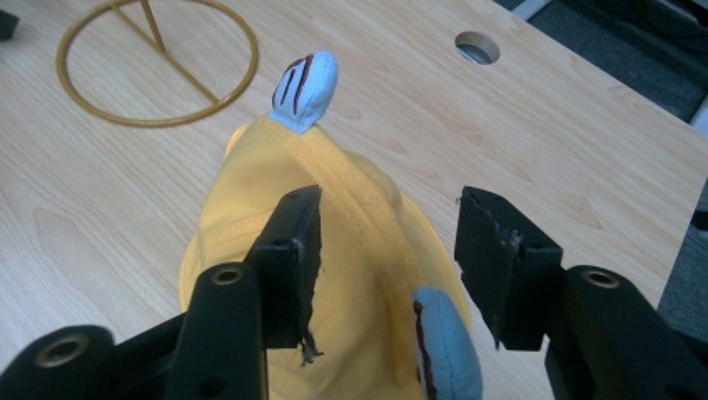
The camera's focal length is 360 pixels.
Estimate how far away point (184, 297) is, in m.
0.22
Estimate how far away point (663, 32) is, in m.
1.54
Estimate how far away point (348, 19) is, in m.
0.37
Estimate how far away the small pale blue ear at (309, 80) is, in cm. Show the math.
Real size ~ 3.6 cm
Opposite edges: (287, 126), (325, 51)
Size in pixels = sqrt((325 - 287)**2 + (126 - 51)**2) = 84 px
Distance = focal length * real size / size in pixels = 360 * 3.6 / 84 = 15.4 cm
